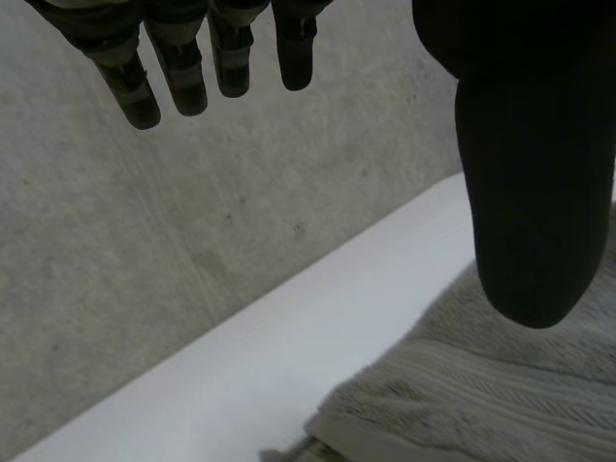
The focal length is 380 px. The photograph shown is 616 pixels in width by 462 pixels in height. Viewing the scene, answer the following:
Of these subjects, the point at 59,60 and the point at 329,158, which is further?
the point at 329,158

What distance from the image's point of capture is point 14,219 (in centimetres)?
50.5

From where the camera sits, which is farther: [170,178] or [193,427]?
[170,178]

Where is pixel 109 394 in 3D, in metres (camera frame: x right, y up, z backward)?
(-0.288, -0.237, -0.545)

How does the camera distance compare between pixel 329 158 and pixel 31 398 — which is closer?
pixel 31 398

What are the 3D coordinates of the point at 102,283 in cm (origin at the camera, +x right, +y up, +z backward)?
(-30.0, -7.7, -55.3)

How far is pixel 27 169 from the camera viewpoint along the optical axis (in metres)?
0.517

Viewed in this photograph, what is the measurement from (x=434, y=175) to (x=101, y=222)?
71.8 cm

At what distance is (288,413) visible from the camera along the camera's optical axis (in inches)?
12.61

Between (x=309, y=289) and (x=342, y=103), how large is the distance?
41.7 centimetres

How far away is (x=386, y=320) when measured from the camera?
0.397m

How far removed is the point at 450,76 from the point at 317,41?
0.398m

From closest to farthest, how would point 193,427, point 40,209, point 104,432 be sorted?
point 193,427 < point 104,432 < point 40,209

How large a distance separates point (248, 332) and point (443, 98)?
0.761 metres

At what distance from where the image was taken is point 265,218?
69.0 centimetres

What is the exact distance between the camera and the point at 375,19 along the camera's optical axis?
33.74 inches

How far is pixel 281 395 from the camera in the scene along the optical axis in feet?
1.152

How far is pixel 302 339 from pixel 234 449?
0.505 feet

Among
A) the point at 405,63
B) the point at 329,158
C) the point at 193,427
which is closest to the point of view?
the point at 193,427

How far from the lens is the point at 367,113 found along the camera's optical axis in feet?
2.714

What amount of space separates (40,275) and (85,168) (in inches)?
6.35

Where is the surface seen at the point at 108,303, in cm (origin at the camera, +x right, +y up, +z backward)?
(-29.3, -10.6, -55.4)

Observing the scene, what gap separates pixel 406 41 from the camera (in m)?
0.902
